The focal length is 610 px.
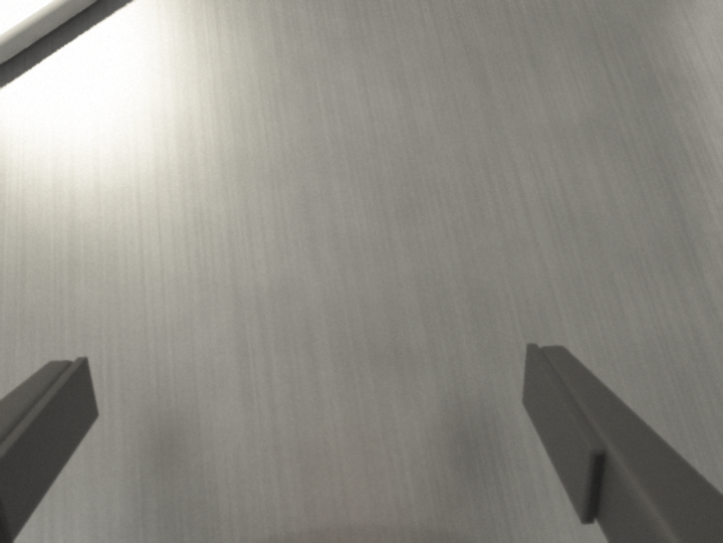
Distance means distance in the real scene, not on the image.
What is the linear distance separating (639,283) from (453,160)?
6.4cm

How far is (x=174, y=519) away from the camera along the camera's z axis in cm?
14.9

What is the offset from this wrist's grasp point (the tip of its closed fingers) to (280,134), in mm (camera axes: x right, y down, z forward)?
(-14, -64, 58)

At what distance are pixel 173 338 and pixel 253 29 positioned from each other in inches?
4.09

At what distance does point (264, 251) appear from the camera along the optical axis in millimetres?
172

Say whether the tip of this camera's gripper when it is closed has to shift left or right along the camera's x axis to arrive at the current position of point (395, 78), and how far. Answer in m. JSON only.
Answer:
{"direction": "right", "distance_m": 0.022}

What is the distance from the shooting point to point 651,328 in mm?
168

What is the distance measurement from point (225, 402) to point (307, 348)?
2.6 cm

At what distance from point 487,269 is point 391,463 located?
0.195ft

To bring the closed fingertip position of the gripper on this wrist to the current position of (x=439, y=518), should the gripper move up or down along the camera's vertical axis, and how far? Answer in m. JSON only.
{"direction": "down", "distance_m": 0.038}

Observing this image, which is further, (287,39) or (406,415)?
(287,39)

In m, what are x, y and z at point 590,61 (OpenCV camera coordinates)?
(0.075, -0.068, 0.197)

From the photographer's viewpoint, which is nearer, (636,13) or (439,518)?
(439,518)

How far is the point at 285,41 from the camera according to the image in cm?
19.7

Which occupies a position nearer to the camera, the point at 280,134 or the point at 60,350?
the point at 60,350

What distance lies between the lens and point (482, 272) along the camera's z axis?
172mm

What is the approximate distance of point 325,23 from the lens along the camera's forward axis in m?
0.200

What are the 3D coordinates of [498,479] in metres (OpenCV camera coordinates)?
(0.035, 0.053, 0.154)

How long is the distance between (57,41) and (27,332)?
95mm

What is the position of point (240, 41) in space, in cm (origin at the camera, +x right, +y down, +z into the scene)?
(-3.9, -7.4, 19.6)

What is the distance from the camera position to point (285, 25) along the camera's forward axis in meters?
0.199

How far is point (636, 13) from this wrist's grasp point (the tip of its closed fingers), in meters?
0.169

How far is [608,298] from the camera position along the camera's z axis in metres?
0.171

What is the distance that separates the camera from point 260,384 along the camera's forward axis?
16.0 cm

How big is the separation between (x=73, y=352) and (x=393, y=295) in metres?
0.087
